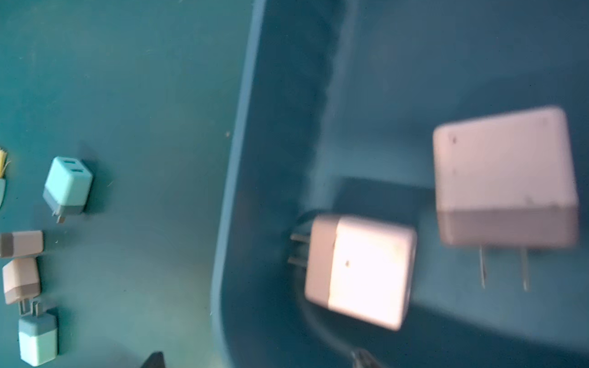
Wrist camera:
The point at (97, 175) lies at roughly 29 cm from the camera.
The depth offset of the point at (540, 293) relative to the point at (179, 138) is -10 cm.
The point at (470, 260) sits 15 cm from the camera.
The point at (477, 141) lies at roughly 13 cm from the camera.
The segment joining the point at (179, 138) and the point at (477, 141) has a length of 20 cm.
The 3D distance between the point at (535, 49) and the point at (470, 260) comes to 9 cm.
